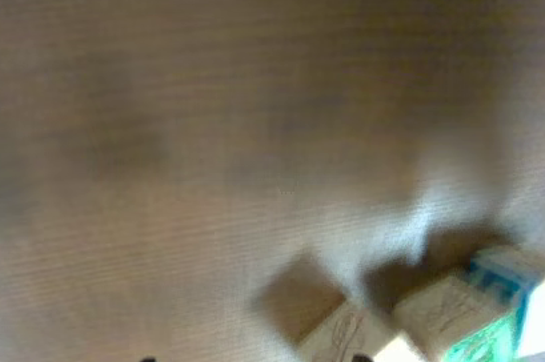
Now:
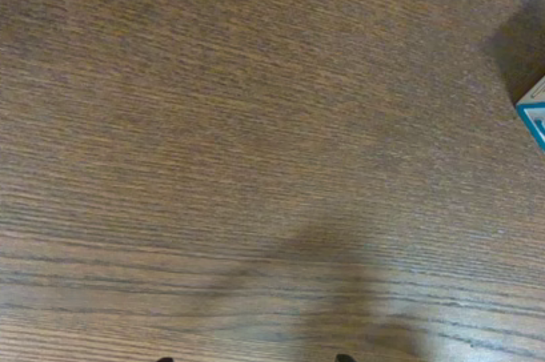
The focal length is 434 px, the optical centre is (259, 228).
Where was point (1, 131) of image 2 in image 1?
out of view
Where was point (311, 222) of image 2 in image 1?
out of view
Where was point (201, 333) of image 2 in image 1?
out of view
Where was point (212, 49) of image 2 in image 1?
out of view
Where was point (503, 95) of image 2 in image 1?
out of view
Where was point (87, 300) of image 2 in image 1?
out of view
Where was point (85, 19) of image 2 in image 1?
out of view
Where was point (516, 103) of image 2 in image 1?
out of view
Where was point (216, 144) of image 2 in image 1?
out of view
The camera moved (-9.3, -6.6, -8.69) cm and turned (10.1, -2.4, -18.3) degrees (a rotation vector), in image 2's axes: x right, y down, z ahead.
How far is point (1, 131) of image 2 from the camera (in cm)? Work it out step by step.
Same point in image 1: out of view, so can't triangulate
Depth ≈ 15.7 cm
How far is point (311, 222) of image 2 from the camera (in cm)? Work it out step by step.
Same point in image 1: out of view, so can't triangulate
Depth ≈ 18.6 cm
